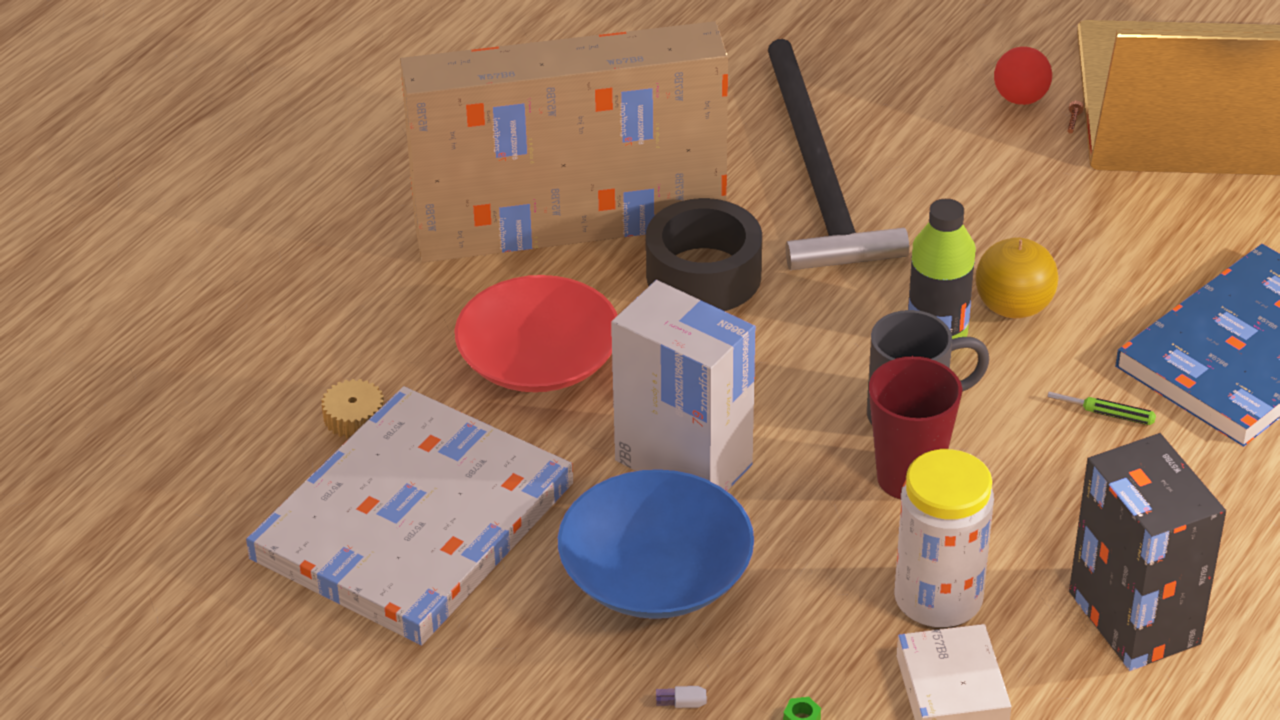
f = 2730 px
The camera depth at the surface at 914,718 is 211 cm.
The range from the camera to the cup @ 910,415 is 229 cm.
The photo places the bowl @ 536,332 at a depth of 244 cm.
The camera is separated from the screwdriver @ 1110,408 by 234 cm.
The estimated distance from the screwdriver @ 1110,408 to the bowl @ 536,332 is 51 cm.
